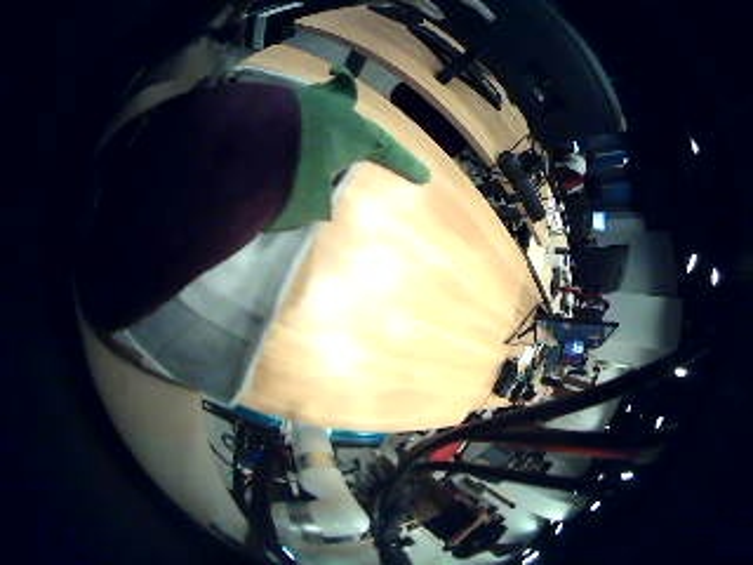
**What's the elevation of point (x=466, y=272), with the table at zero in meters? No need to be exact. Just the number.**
0.00

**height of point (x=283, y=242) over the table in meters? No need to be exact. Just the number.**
0.03

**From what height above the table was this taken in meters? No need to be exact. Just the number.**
0.33

